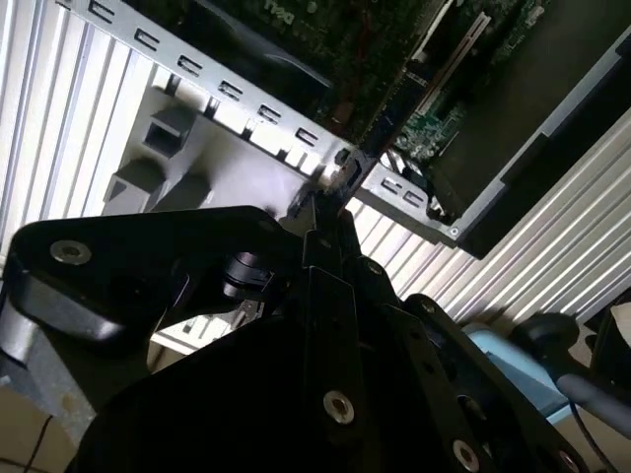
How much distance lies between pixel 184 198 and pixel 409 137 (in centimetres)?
21.4

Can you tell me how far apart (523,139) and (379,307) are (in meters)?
0.171

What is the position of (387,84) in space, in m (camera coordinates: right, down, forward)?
(0.064, -0.132, 0.337)

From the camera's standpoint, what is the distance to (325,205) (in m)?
0.152

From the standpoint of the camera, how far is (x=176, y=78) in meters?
0.355

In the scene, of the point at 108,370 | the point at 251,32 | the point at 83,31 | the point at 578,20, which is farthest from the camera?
the point at 83,31

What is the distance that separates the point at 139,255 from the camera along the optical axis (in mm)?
78

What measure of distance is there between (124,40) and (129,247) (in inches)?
6.02

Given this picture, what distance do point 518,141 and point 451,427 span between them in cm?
20.4

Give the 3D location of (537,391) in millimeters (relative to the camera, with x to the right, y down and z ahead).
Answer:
(282, 197, 487)

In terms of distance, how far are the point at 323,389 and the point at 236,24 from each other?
0.189 meters

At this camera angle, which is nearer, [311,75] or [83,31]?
[311,75]

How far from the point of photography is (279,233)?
0.370 feet

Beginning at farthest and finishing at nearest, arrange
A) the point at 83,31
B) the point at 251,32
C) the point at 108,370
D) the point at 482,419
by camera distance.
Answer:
the point at 83,31
the point at 251,32
the point at 482,419
the point at 108,370

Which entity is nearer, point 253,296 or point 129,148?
point 253,296

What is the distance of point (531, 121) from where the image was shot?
224 mm

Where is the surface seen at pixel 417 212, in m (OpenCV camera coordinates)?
(0.058, -0.013, 0.220)

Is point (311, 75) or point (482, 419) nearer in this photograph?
point (482, 419)

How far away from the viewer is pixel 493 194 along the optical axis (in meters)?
0.221

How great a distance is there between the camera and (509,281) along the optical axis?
17.54 inches

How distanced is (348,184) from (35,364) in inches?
4.59

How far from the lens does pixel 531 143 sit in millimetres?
207

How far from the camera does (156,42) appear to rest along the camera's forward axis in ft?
0.605
